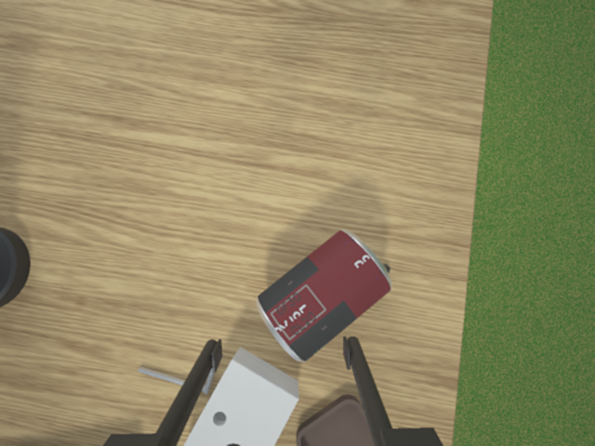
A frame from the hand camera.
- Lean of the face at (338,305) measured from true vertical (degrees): 72
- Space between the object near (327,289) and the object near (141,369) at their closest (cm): 8
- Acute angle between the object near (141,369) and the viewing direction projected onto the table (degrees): 77
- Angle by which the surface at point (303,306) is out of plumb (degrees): 80
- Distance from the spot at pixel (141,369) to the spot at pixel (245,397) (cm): 12
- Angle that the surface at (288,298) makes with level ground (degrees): 31
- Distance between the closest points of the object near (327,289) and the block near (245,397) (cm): 3
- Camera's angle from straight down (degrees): 8
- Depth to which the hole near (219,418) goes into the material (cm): 1
